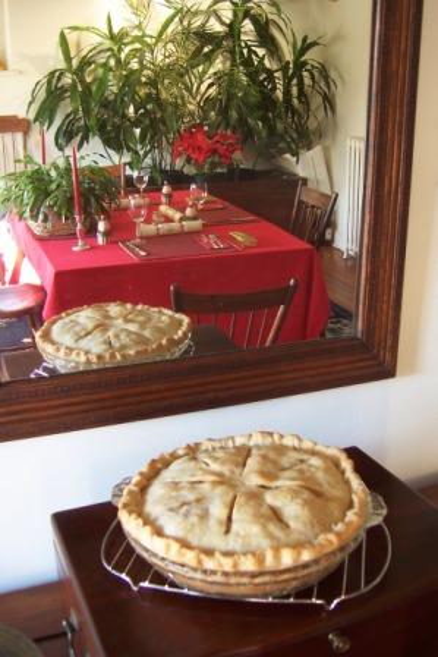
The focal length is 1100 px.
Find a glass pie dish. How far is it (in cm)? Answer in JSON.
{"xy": [245, 515], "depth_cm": 106.7}
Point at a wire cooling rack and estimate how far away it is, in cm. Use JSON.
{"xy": [315, 594], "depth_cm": 108.6}
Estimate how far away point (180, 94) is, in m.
1.241
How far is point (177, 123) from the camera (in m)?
1.250
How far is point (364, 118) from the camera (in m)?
1.267
